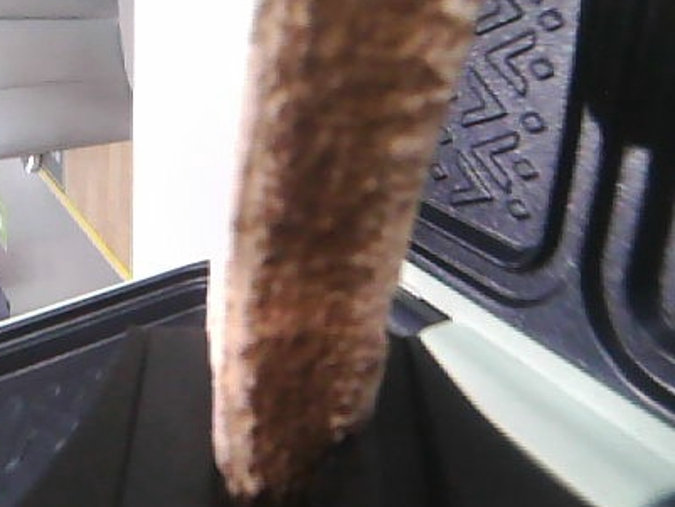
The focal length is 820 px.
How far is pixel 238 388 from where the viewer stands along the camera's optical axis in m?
0.082

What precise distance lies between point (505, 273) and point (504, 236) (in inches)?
0.40

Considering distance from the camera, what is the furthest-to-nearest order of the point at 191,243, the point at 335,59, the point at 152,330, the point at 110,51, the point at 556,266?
1. the point at 110,51
2. the point at 191,243
3. the point at 556,266
4. the point at 152,330
5. the point at 335,59

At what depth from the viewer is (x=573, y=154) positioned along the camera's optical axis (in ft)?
0.679

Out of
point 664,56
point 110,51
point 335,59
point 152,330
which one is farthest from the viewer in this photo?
point 110,51

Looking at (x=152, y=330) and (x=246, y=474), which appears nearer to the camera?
(x=246, y=474)

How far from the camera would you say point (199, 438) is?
0.089 m

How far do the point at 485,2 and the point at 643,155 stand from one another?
0.063 m

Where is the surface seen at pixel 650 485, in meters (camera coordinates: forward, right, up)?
(0.193, 0.068, -0.051)

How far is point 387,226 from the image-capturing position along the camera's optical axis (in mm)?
76

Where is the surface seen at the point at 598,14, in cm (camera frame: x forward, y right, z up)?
(19.4, 6.0, 5.5)

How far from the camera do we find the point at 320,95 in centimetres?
6.8

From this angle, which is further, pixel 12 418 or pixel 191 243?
pixel 191 243

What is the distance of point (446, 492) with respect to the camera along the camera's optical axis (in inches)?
3.17

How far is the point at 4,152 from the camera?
1263 mm

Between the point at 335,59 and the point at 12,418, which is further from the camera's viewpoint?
the point at 12,418

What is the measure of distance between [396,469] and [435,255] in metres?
0.168

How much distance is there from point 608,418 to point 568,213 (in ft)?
0.164

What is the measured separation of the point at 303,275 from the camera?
77 millimetres

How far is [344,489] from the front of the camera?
8.5cm

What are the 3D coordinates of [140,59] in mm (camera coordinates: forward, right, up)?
(580, -142, 140)

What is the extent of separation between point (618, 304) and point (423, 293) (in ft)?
0.225

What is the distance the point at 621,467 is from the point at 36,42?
1343mm
